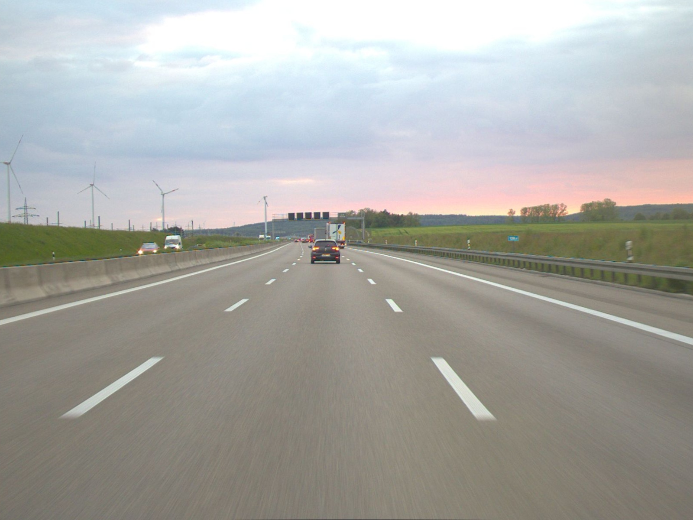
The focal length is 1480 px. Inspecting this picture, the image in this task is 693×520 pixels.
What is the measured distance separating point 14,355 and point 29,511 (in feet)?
35.1

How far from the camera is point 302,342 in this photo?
21.0 m

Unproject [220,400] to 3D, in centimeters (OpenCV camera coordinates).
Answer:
(-118, 130, 1390)

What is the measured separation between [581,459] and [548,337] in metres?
12.1

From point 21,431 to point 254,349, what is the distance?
27.5 ft

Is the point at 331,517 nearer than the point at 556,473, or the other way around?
the point at 331,517

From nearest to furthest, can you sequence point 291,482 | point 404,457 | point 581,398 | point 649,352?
point 291,482 < point 404,457 < point 581,398 < point 649,352

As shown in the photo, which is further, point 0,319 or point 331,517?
point 0,319

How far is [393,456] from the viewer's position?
10.2m

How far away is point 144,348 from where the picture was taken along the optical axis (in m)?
19.6

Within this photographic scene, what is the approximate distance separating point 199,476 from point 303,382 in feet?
19.6

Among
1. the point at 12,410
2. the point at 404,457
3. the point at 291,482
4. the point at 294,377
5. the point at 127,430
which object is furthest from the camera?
the point at 294,377

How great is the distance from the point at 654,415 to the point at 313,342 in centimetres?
889

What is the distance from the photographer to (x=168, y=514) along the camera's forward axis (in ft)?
26.5

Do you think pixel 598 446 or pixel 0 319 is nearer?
pixel 598 446

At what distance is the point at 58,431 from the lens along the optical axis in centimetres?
1160

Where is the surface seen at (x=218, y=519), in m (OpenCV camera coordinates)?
(-0.68, 1.38, 7.96)

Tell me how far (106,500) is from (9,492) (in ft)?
2.09

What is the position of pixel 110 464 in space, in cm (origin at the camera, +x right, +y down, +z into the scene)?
(-157, 135, 986)

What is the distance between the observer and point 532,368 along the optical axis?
1708 cm

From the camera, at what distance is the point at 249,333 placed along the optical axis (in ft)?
75.0

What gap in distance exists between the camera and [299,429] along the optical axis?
11.6 metres

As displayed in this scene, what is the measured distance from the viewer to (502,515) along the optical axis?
8.06 meters
